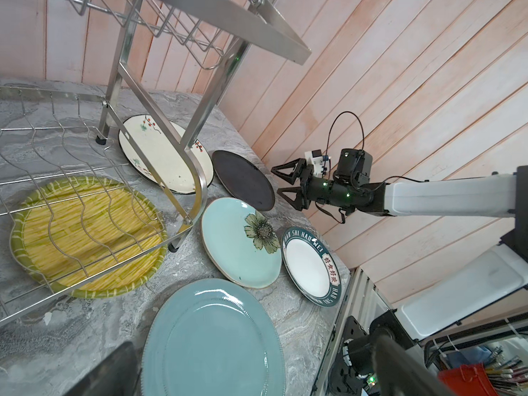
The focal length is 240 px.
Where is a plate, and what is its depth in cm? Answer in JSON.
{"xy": [244, 181], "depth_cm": 63.3}
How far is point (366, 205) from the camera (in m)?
0.497
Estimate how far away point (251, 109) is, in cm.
80.8
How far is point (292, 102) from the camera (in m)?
0.738
